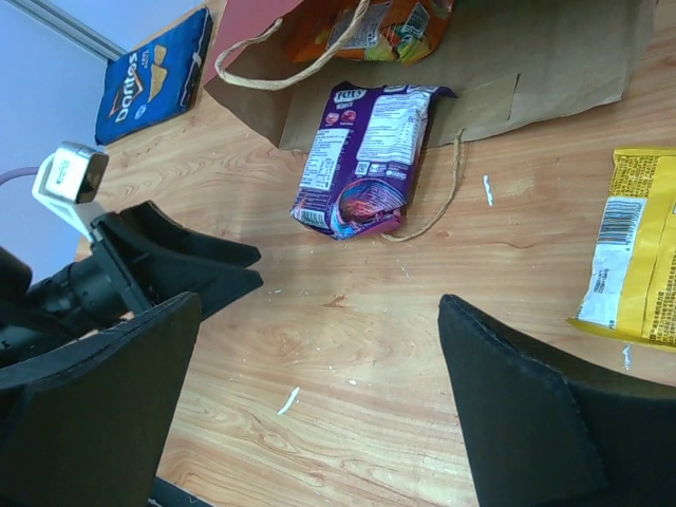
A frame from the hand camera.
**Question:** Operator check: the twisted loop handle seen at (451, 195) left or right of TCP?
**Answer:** Right.

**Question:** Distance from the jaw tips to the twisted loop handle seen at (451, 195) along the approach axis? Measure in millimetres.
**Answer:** Roughly 166 millimetres.

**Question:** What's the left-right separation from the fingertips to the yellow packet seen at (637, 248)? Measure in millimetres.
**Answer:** 178 millimetres right.

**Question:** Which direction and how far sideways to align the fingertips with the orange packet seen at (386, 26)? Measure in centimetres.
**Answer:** 5.2 centimetres right.

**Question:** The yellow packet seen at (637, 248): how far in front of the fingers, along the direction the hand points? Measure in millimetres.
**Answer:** Roughly 68 millimetres.

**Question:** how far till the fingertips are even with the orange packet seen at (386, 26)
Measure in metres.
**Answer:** Roughly 0.310 metres.

